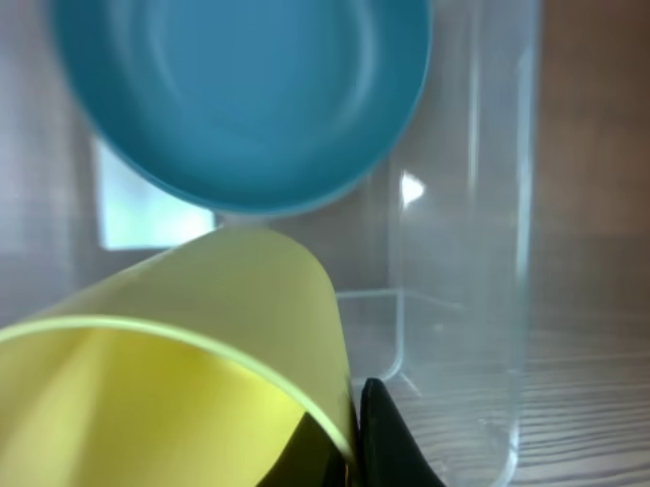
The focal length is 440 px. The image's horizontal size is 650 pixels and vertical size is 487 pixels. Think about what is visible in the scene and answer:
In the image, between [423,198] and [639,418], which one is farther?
[639,418]

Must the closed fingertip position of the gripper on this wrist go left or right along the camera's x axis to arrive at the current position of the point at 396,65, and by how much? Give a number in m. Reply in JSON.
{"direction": "right", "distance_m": 0.039}

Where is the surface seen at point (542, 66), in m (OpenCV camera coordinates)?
(0.186, -0.151, 0.361)

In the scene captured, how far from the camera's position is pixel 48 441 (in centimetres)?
9.8

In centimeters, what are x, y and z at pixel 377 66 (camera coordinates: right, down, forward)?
(3.5, -11.6, 28.6)

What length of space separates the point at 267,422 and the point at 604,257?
38.2 cm

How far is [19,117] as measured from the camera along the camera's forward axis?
28.9 cm

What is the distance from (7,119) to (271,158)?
16.4 cm

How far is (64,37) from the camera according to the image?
0.747ft

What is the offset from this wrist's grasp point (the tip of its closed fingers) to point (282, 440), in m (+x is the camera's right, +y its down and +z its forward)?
(-0.018, 0.021, 0.029)

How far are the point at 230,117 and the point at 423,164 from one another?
15.1 centimetres

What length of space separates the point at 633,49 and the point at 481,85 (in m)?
0.164

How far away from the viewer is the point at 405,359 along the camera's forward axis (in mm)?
357

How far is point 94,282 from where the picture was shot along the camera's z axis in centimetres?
30.4

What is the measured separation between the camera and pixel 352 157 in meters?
0.280

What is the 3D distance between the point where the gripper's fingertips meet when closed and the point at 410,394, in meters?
0.289

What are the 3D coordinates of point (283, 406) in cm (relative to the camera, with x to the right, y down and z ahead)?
(-1.2, 5.0, 13.5)

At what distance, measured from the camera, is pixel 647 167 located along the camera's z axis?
15.46 inches

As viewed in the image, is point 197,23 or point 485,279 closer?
point 197,23

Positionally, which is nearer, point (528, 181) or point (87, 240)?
point (87, 240)

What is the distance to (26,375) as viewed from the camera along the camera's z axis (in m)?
0.093

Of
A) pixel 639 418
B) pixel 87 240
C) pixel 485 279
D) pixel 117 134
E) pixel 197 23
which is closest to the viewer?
pixel 117 134

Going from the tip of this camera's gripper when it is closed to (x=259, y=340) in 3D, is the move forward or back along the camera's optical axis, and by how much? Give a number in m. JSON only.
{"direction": "back", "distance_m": 0.019}

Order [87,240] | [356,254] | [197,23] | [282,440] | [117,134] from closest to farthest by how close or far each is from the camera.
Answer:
[282,440], [117,134], [197,23], [87,240], [356,254]

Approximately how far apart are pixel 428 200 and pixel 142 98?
21.4 centimetres

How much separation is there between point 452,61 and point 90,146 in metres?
0.272

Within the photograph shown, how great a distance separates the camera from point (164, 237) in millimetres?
310
